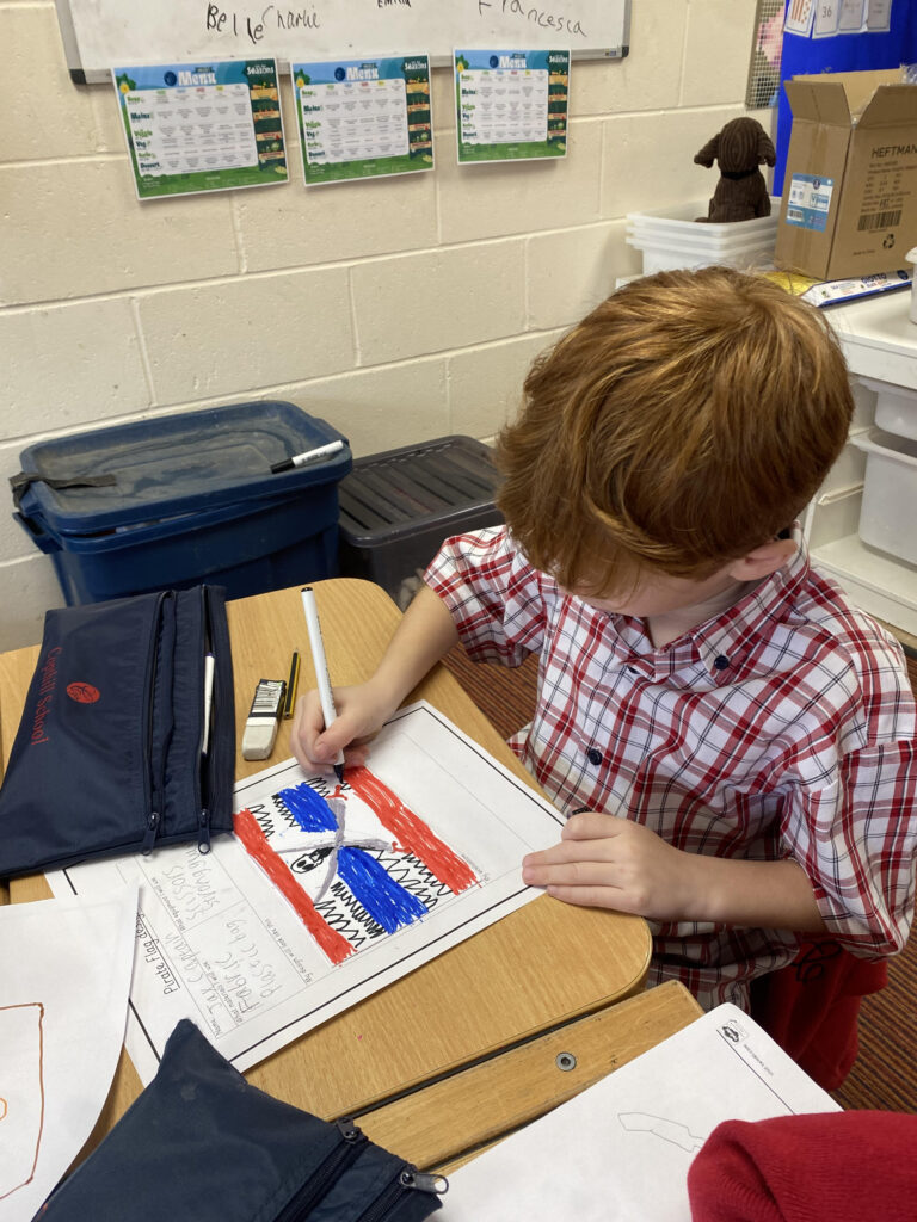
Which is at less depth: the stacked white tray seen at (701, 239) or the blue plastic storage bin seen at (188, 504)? The blue plastic storage bin
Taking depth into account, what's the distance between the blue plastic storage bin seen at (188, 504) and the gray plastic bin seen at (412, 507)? Approx. 46 cm
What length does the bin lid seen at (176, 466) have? Approx. 54 cm
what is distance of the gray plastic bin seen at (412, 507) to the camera Approx. 215 cm
